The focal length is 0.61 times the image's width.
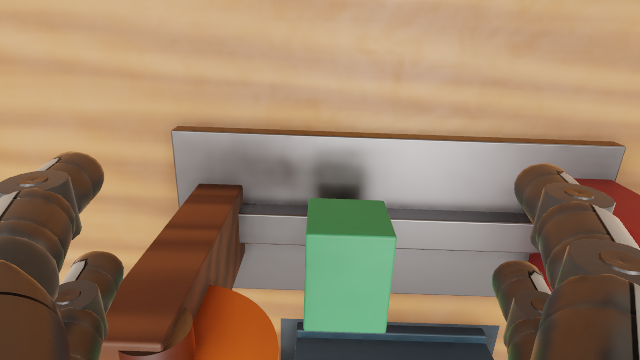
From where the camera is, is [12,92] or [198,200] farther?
[12,92]

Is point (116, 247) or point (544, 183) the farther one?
point (116, 247)

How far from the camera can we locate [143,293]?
20.8 centimetres

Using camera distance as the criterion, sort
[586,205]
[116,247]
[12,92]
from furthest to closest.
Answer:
[116,247]
[12,92]
[586,205]

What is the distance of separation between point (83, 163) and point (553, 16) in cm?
34.6

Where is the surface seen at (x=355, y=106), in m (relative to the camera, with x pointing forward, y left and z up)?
(0.341, -0.031, 0.063)

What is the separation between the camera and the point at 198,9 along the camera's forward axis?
0.314m

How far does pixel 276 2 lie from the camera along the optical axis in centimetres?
31.2

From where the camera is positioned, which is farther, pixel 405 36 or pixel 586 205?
pixel 405 36

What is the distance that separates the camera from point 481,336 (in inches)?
16.31

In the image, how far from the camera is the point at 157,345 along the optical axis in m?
0.176

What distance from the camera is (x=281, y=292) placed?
0.412 m

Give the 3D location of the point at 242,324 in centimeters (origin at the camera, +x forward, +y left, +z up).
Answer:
(22.0, 4.3, -8.0)

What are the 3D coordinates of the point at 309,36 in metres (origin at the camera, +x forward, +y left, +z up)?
(0.321, 0.009, 0.117)

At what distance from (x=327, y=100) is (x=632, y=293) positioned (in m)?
0.292

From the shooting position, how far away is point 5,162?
0.362 meters

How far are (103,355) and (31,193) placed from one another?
117 millimetres

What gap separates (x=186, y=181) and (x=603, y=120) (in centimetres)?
36.9

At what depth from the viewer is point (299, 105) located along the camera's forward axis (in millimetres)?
341

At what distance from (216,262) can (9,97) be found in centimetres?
24.6

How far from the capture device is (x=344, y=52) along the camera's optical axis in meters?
0.325

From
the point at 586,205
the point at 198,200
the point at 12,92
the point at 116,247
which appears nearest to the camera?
the point at 586,205

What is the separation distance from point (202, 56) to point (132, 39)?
5.7cm
